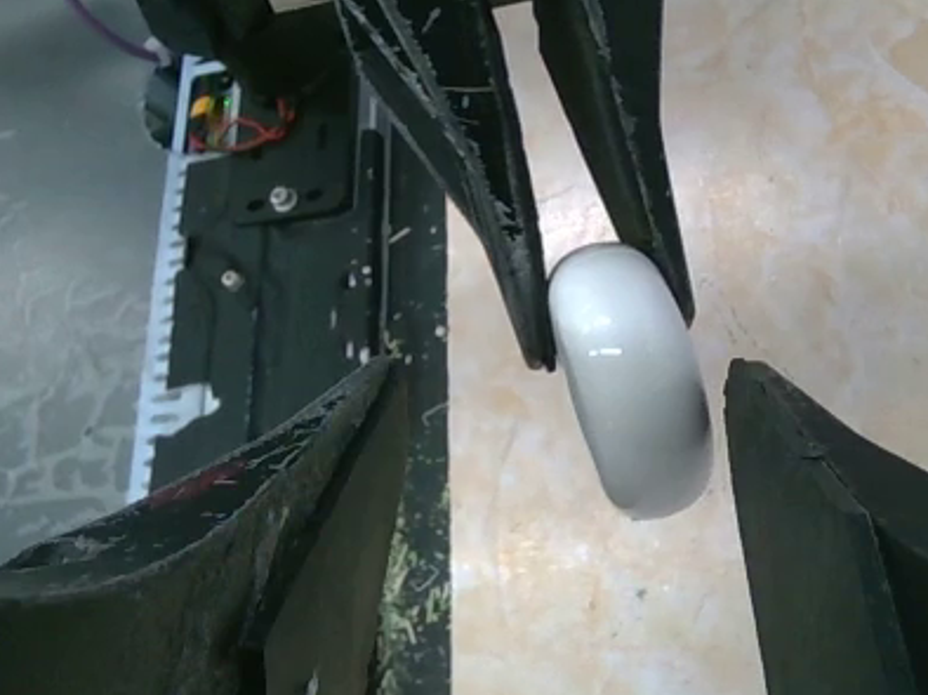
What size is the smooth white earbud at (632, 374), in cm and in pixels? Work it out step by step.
True span ≈ 4.8 cm
Edges: (588, 248), (679, 509)
Apparent span = √((679 - 588)² + (509 - 248)²) = 276 px
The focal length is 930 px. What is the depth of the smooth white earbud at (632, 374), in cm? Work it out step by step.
Depth = focal length · true span / apparent span = 930 · 4.8 / 276 = 16.2 cm
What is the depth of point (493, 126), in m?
0.147
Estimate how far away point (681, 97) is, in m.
0.465
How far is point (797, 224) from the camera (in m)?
0.426
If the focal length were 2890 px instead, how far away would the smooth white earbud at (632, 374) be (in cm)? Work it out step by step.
Depth = focal length · true span / apparent span = 2890 · 4.8 / 276 = 50.3 cm
